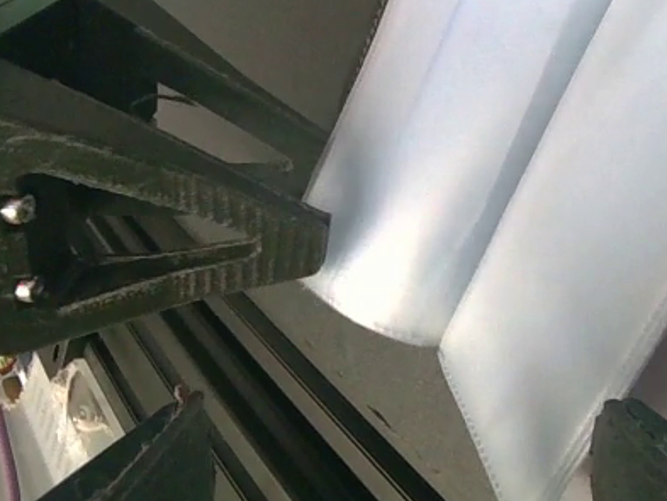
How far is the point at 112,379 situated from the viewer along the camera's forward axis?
314 mm

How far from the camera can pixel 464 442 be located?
0.160m

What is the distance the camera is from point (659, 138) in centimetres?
10.1

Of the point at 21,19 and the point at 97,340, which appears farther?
the point at 97,340

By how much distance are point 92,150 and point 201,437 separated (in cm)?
6.2

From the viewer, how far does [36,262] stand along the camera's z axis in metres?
0.147

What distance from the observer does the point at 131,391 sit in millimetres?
299

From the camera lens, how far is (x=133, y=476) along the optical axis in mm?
73

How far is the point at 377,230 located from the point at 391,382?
0.046 meters

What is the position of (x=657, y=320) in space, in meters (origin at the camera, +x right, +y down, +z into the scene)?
(0.047, 0.010, 0.094)

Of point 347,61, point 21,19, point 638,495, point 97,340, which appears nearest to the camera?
point 638,495

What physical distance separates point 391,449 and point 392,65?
0.334 feet

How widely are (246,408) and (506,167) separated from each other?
13.8cm

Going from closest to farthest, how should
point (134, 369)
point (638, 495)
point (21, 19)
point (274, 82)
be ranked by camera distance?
point (638, 495) < point (21, 19) < point (274, 82) < point (134, 369)

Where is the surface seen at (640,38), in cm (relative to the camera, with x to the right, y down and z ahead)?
(5.3, -3.7, 10.9)

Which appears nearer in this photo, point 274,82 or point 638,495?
point 638,495

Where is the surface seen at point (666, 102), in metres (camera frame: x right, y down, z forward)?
(0.053, -0.024, 0.101)

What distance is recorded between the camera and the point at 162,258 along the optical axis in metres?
0.154

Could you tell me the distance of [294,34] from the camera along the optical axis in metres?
0.223

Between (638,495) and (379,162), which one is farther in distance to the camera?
(379,162)

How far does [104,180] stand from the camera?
0.132 m

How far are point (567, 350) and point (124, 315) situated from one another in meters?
0.097

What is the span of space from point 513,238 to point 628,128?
0.105 feet
